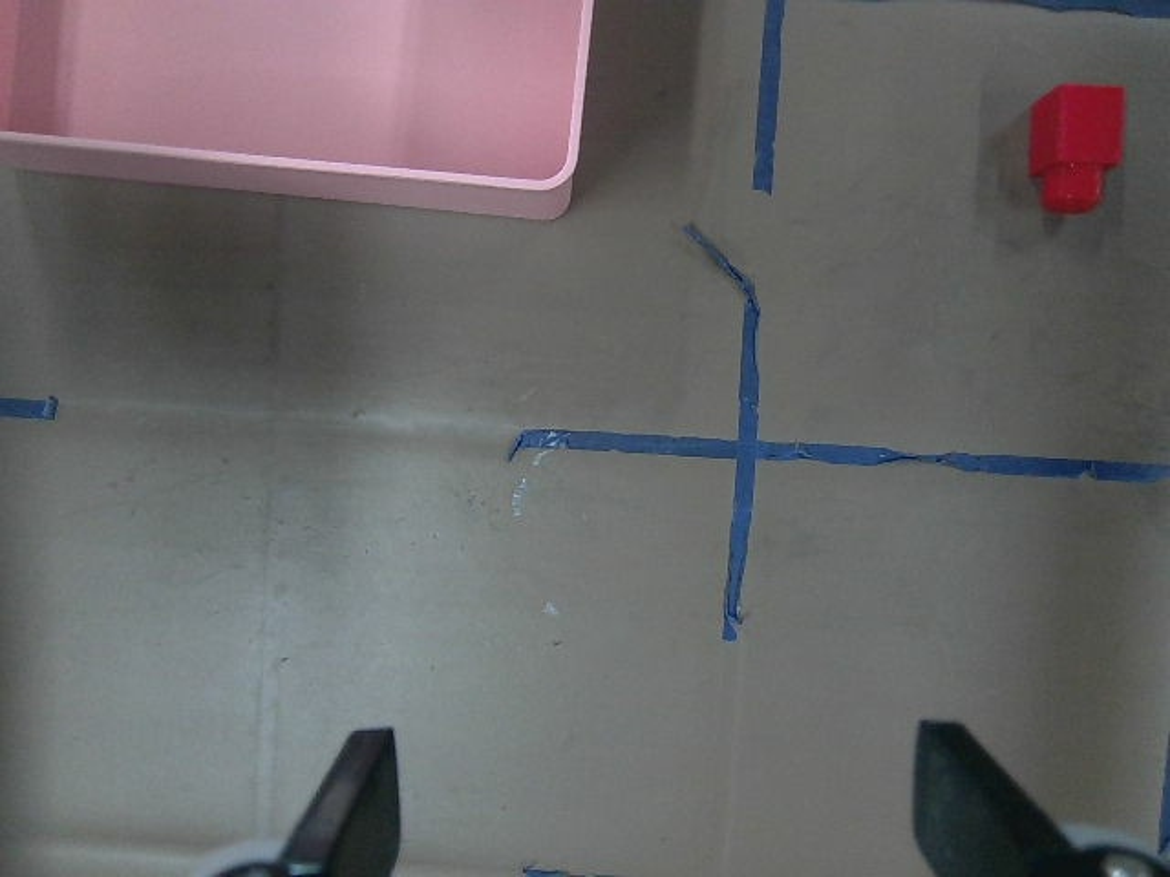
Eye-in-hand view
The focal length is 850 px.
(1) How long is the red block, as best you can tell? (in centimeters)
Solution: 6.1 cm
